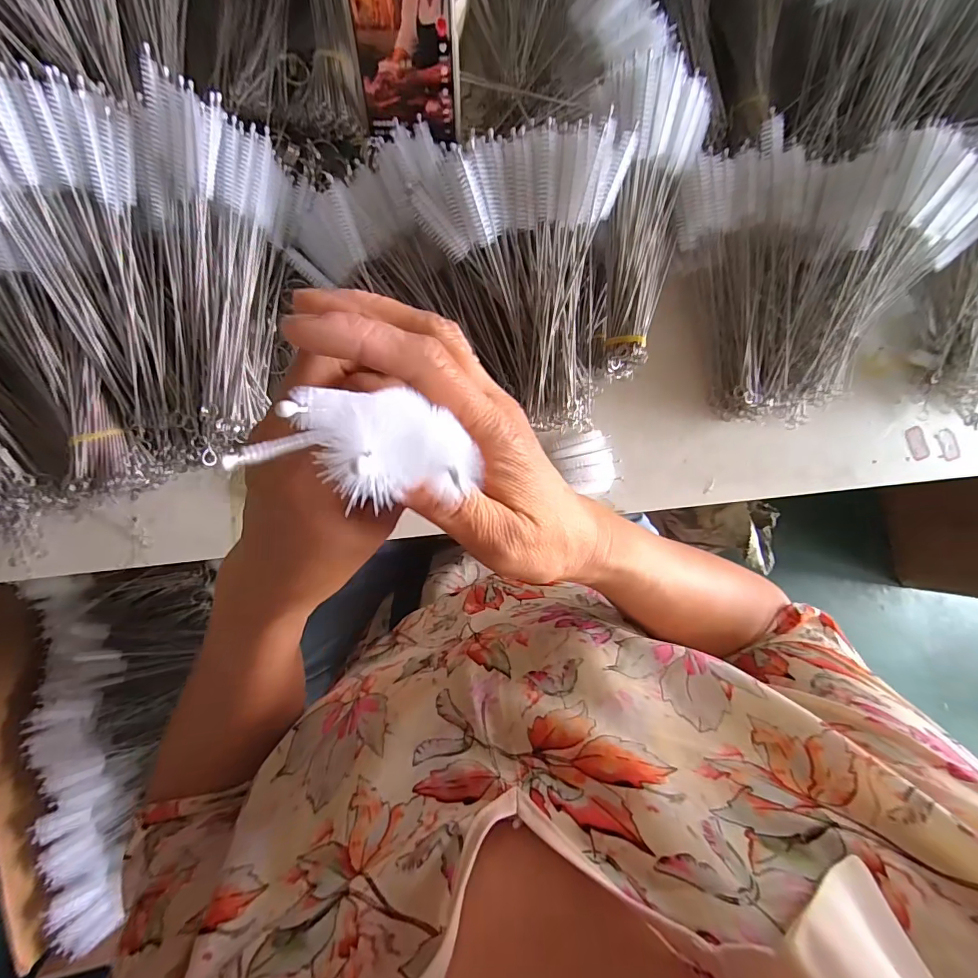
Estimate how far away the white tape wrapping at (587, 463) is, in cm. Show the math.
Edges: (573, 433), (594, 497)
Physical size ≈ 6.2 cm
Size in pixels = √((594 − 573)² + (497 − 433)²) = 67 px
Focal length ≈ 440 px
Distance from the camera = focal length × physical size / size in pixels = 440 × 6.2 / 67 = 40.7 cm
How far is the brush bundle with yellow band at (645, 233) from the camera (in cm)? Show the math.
Edges: (641, 53), (639, 365)
Physical size ≈ 24.6 cm
Size in pixels = √((641 − 639)² + (365 − 53)²) = 312 px
Distance from the camera = focal length × physical size / size in pixels = 440 × 24.6 / 312 = 34.7 cm
